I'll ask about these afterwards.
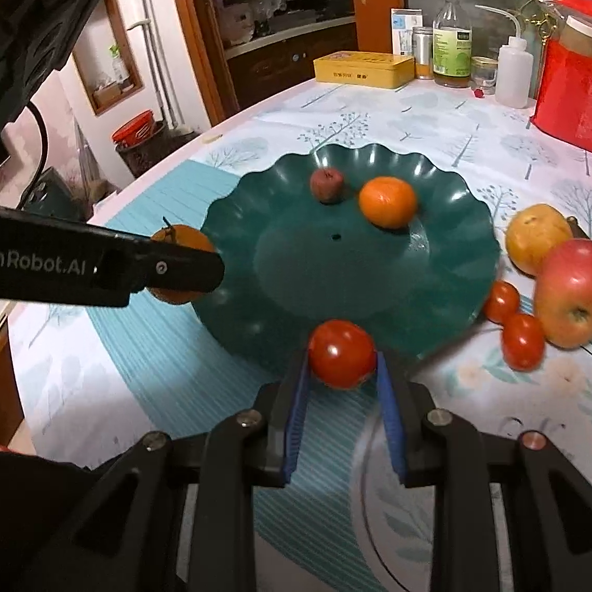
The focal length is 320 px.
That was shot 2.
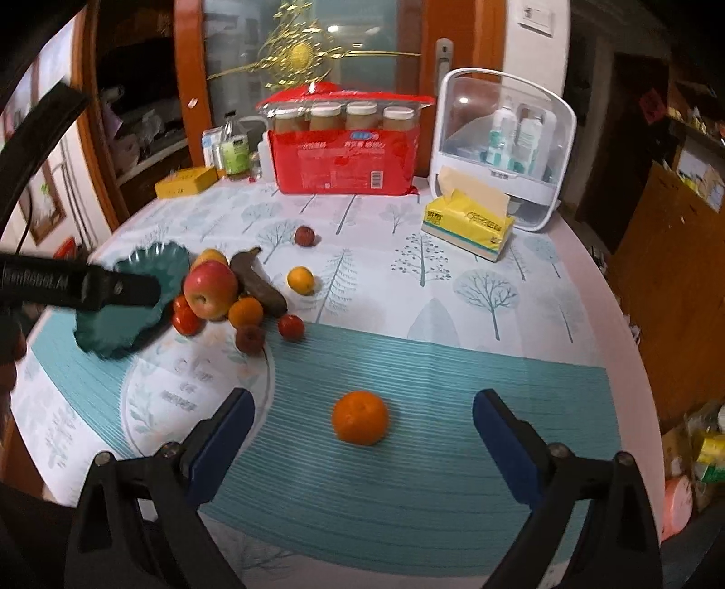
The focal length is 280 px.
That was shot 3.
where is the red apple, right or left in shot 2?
right
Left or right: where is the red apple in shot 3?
left
